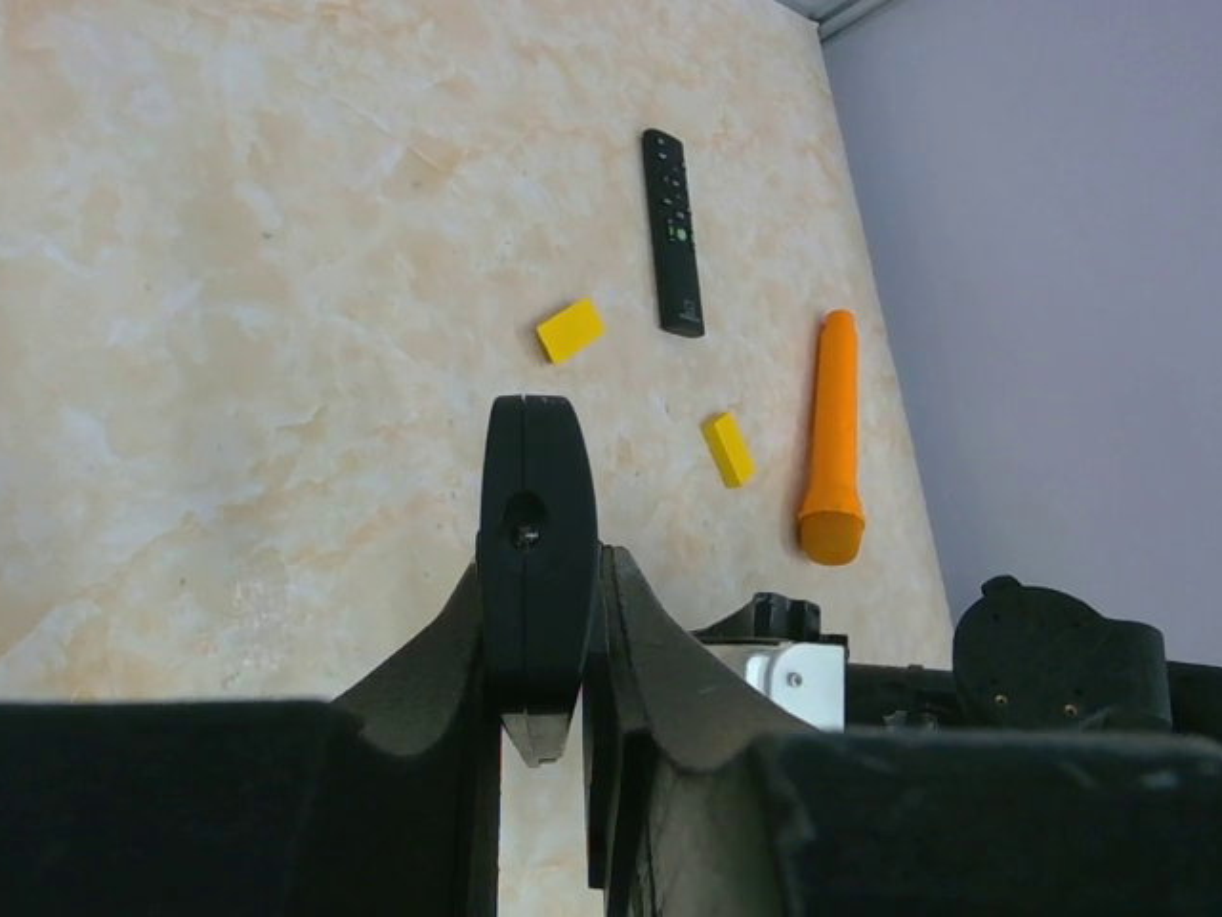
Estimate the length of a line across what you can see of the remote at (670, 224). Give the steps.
Physical span ≈ 15.2 cm
Opposite edges: (661, 133), (682, 335)
Span in pixels = √((682 - 661)² + (335 - 133)²) = 203 px
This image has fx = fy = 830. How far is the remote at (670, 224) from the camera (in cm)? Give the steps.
Depth = focal length · physical span / span in pixels = 830 · 15.2 / 203 = 62.1 cm
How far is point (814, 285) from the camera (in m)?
0.744
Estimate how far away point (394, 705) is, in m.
0.084
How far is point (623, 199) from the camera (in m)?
0.578
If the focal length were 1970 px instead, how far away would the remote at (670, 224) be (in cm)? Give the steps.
Depth = focal length · physical span / span in pixels = 1970 · 15.2 / 203 = 147.5 cm
